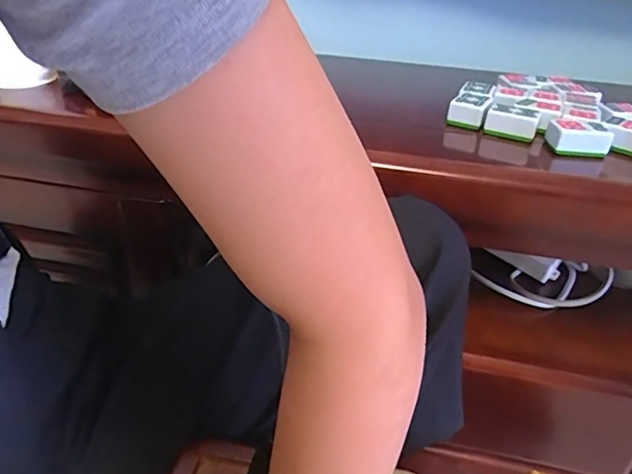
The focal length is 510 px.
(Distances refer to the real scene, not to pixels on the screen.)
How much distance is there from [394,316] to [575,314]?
518 mm

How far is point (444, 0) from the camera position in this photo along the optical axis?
64.2cm

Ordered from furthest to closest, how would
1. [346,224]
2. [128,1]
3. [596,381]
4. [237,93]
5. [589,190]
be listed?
1. [596,381]
2. [589,190]
3. [346,224]
4. [237,93]
5. [128,1]

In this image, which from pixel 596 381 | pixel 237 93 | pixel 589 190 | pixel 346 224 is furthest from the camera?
pixel 596 381

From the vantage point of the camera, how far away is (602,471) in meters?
0.604

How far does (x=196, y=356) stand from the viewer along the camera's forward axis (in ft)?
1.399

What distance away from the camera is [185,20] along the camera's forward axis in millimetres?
144

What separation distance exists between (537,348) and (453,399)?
5.73 inches

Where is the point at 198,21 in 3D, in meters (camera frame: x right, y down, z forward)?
(-0.034, -0.062, 0.145)

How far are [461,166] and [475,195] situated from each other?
36 millimetres

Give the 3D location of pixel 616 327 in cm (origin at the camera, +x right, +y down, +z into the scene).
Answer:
(37.0, 11.2, 62.7)

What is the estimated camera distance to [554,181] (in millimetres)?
441

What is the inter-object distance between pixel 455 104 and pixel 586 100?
5.60 inches

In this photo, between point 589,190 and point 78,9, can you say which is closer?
point 78,9

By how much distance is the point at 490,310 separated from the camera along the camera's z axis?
626mm

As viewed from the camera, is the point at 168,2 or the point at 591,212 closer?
the point at 168,2

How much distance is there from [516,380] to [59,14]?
558 mm

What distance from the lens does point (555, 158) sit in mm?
476

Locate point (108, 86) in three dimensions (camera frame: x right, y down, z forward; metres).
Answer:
(-0.066, -0.048, 0.160)

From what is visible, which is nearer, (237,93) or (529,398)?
(237,93)

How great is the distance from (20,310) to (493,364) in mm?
468

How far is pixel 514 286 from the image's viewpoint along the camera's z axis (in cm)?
65.1

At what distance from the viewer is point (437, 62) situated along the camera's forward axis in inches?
28.64
